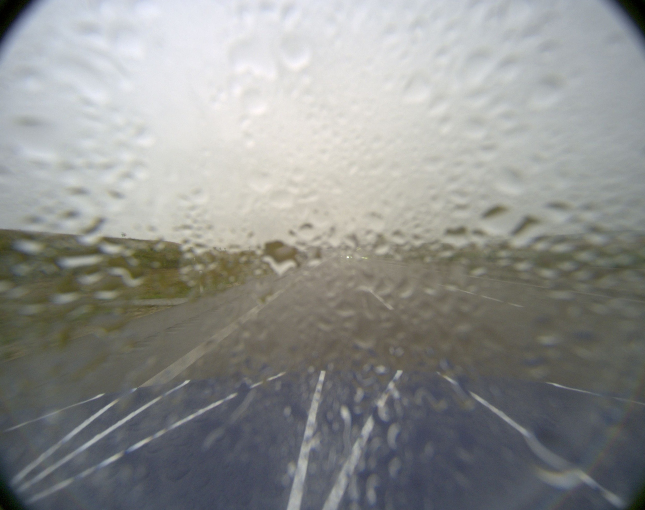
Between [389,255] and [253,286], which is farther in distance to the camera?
[389,255]

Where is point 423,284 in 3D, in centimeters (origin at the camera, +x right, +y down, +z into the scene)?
(515, 137, 1170)

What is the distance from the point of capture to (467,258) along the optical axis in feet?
56.7

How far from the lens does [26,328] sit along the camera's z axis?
6.18m

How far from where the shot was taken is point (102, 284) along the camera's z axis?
1476 centimetres

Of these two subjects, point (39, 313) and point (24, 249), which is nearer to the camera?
point (39, 313)

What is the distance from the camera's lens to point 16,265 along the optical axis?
1761cm

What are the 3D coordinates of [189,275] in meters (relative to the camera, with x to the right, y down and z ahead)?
(-11.06, 1.50, 18.74)

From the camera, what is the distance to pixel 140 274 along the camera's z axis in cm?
2278

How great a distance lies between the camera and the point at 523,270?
1190 centimetres

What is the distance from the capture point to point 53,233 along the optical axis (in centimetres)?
6228

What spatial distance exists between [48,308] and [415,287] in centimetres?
1462

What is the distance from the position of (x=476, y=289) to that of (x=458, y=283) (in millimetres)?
2252

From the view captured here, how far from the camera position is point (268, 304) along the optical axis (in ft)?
26.0

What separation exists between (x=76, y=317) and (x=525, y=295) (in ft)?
49.8

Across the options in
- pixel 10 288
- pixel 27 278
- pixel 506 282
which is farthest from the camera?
pixel 27 278

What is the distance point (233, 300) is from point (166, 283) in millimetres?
8823

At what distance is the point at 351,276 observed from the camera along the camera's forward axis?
1669 centimetres

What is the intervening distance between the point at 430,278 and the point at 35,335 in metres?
16.8

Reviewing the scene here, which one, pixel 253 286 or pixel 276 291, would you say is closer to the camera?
pixel 276 291

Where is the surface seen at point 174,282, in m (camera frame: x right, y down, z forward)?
(-9.91, 1.66, 15.05)

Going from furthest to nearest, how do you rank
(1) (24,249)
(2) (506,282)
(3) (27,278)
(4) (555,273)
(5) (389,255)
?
(5) (389,255), (1) (24,249), (3) (27,278), (2) (506,282), (4) (555,273)

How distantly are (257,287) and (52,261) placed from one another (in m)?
20.1
